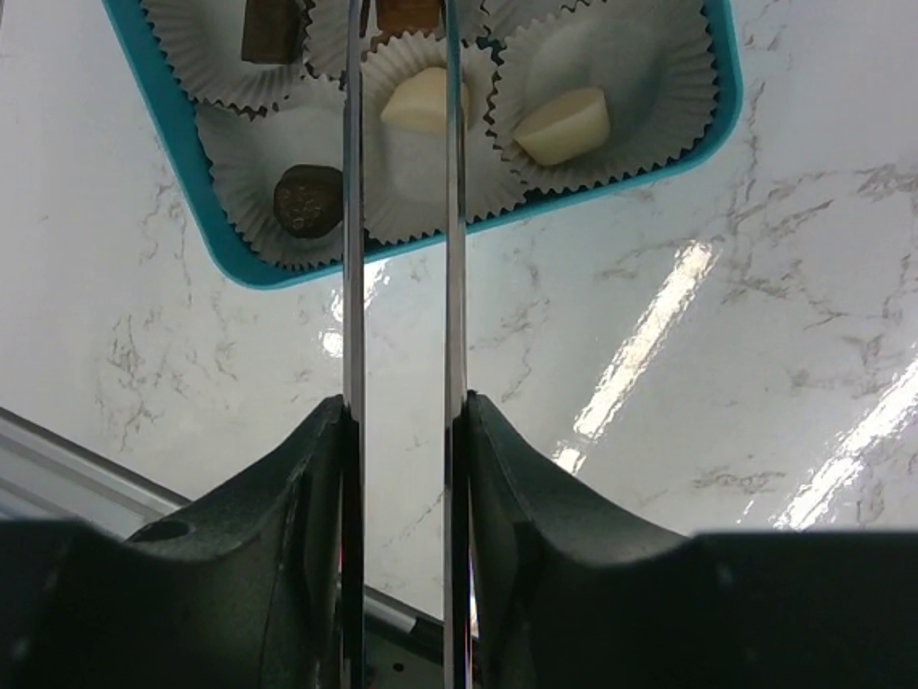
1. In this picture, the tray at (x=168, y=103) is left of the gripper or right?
left
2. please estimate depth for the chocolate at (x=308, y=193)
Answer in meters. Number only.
0.256
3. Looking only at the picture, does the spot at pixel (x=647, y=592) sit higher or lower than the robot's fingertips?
lower
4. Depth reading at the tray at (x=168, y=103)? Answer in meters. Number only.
0.228
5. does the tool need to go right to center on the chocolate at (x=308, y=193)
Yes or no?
no
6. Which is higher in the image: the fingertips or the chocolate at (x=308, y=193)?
the chocolate at (x=308, y=193)
